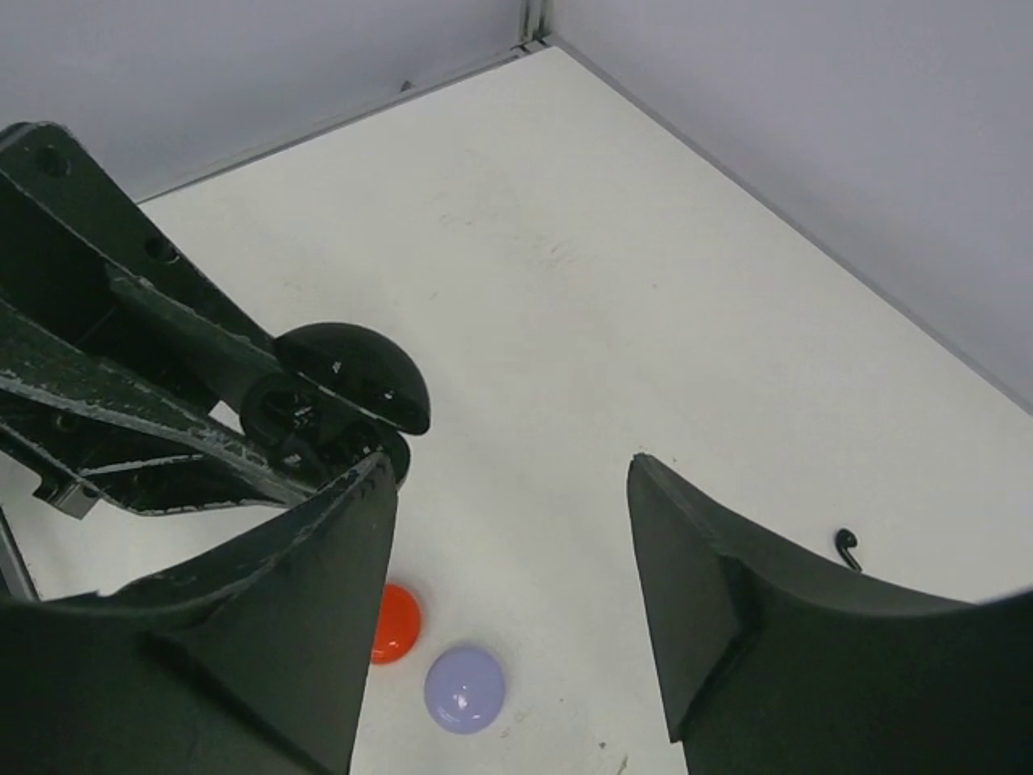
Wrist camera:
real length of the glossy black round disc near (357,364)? 4.1 cm
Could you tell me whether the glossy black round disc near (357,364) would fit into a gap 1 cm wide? no
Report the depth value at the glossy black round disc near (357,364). 16.9 cm
